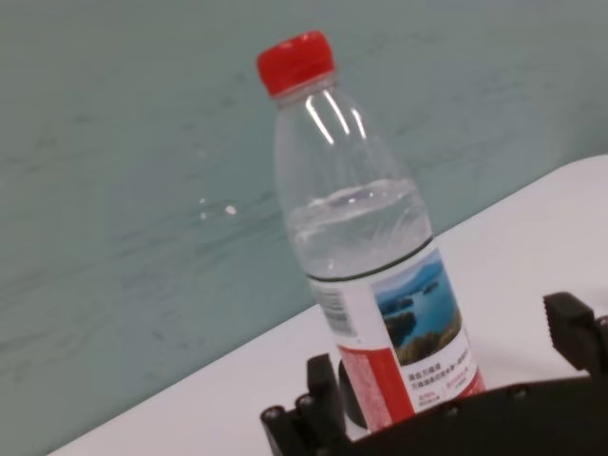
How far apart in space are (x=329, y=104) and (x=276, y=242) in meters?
0.324

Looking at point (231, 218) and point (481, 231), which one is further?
point (481, 231)

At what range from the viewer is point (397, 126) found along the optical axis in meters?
0.614

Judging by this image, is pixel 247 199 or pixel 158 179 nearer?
pixel 158 179

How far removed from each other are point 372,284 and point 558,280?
0.271 meters

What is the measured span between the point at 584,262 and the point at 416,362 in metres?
0.280

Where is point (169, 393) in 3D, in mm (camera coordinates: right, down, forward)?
(-123, 136, 503)

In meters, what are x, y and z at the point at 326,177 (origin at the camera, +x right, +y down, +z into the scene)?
(0.007, -0.026, 0.241)

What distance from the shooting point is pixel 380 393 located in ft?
0.862

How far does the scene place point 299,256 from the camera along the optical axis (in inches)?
10.44

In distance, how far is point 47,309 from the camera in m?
0.468

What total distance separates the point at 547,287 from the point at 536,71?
35.9cm

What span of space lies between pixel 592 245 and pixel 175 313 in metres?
0.369

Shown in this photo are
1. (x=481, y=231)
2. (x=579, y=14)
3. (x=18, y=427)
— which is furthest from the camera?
(x=579, y=14)

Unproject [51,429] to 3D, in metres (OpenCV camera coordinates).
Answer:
(-0.214, 0.158, 0.477)

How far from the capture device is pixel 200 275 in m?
0.525

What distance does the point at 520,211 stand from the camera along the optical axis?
2.085 feet

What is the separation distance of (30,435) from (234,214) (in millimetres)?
250

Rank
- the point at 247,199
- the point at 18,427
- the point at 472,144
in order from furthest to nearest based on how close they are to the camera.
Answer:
the point at 472,144
the point at 247,199
the point at 18,427

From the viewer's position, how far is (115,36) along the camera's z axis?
475 millimetres

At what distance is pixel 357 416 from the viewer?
35.7cm

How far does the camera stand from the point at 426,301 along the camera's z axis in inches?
9.80

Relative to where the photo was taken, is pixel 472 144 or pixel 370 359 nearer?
pixel 370 359
